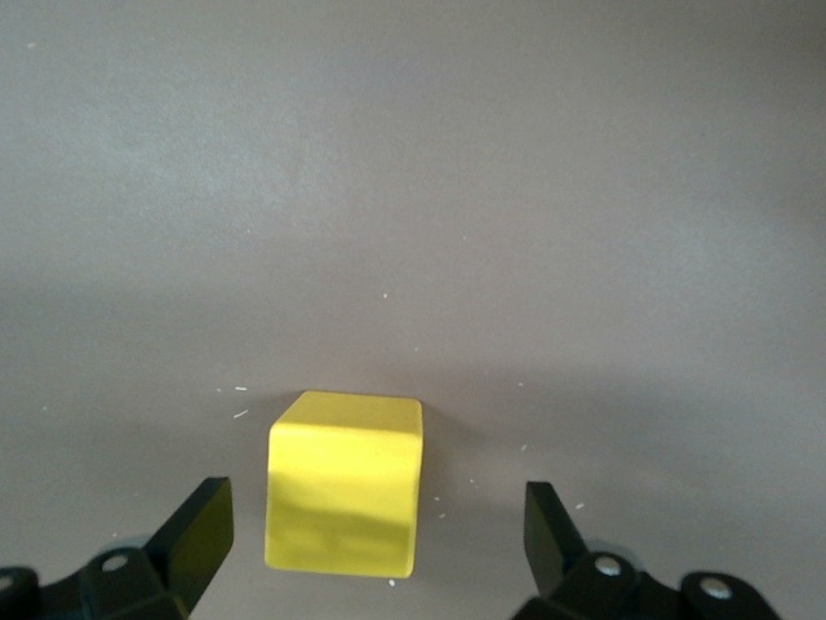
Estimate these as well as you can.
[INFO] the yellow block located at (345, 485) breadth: 2 in
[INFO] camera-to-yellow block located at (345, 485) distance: 6 in
